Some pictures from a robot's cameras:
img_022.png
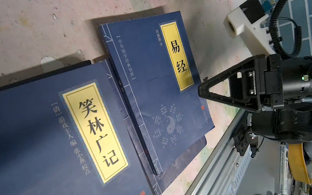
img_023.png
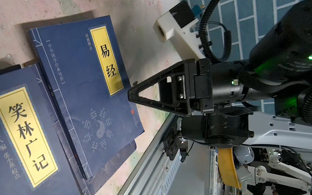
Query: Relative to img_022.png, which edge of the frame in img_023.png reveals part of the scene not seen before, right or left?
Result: right
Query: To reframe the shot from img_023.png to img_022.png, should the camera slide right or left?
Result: left
